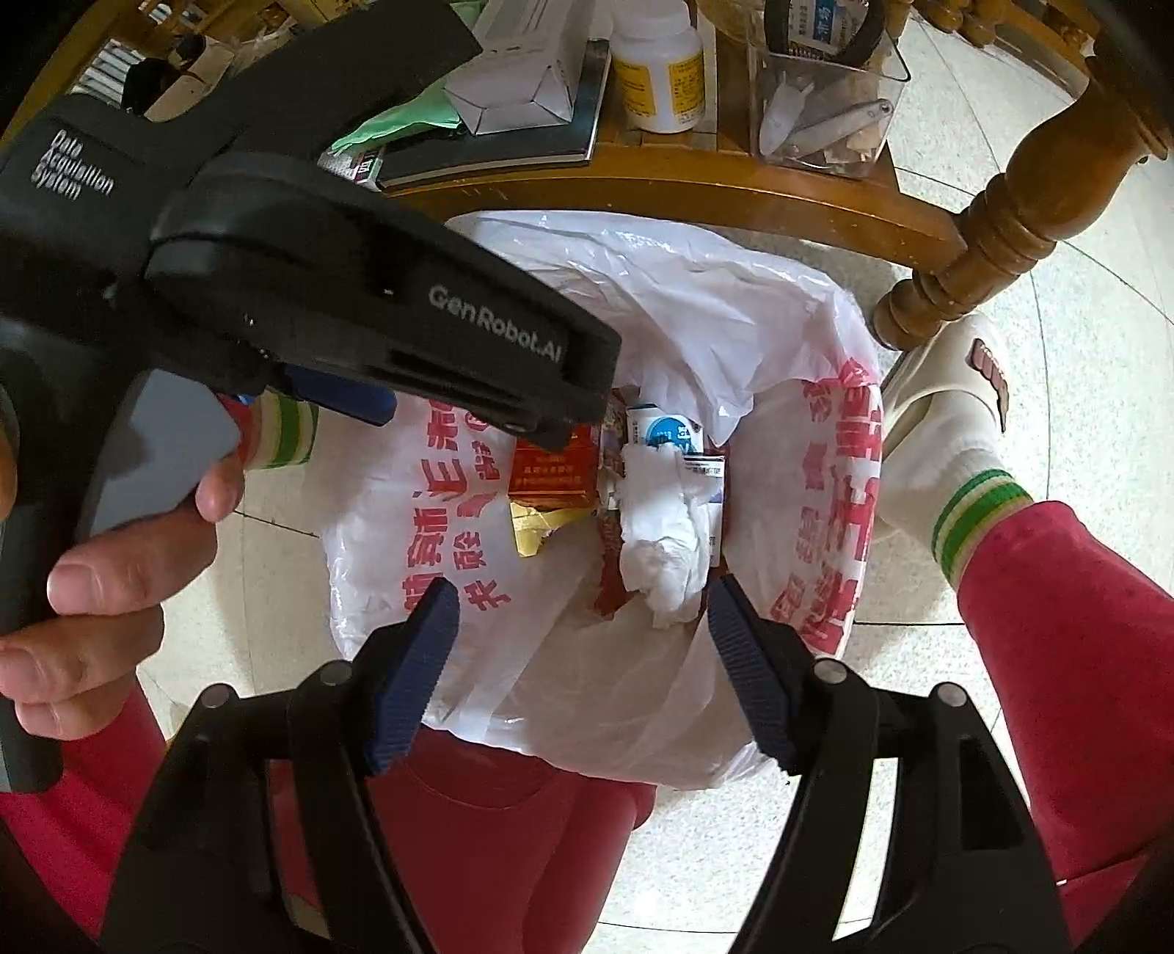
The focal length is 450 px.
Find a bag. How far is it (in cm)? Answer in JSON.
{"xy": [743, 339], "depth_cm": 19.4}
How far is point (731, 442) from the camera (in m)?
0.30
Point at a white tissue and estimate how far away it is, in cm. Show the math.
Position in the image: (662, 494)
Endpoints: (652, 609), (674, 445)
Size in pixels = √((674 - 652)² + (609 - 445)²) = 165 px
True size ≈ 11.4 cm
Depth = focal length · true size / size in pixels = 450 · 11.4 / 165 = 31.1 cm
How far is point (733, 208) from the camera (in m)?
0.22
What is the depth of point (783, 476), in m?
0.23
